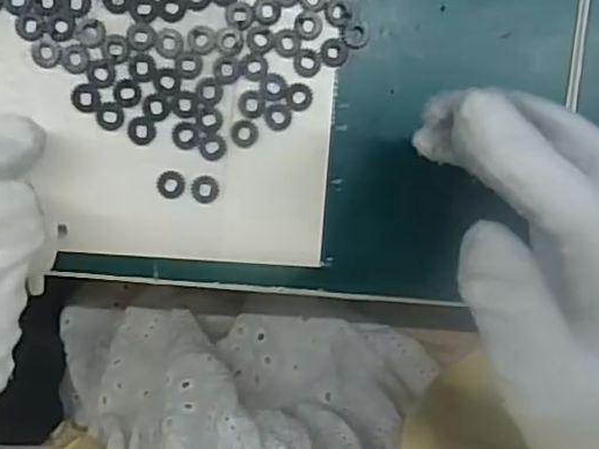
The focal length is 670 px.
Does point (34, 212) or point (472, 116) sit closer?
point (472, 116)

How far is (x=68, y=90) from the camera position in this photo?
0.814 ft

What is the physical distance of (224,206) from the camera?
0.258 m

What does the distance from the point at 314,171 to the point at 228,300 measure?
156mm

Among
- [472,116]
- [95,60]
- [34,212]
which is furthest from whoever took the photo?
[95,60]

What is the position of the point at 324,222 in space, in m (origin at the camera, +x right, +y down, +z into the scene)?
(0.010, -0.001, 0.263)

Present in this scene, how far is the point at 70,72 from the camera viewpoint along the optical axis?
0.247 m

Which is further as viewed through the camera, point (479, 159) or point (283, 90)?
point (283, 90)

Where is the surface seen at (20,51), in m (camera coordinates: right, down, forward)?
(-0.101, -0.063, 0.246)

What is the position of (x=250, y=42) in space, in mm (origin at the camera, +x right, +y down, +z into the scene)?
(-18, -68, 251)

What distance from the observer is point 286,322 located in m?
0.383

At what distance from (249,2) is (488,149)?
11.9 cm

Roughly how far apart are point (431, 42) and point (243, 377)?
21.1cm

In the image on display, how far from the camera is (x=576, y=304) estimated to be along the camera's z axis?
19.0 cm

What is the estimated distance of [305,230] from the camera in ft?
0.860

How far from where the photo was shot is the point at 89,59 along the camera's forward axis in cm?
24.7

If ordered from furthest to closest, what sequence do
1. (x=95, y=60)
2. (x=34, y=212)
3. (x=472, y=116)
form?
1. (x=95, y=60)
2. (x=34, y=212)
3. (x=472, y=116)

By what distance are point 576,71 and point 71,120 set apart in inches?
7.69

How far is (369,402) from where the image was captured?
1.159 ft

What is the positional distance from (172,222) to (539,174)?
0.451ft

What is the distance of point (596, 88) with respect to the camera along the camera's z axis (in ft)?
0.862

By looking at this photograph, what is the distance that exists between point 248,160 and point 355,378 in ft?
0.539

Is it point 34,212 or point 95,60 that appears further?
point 95,60
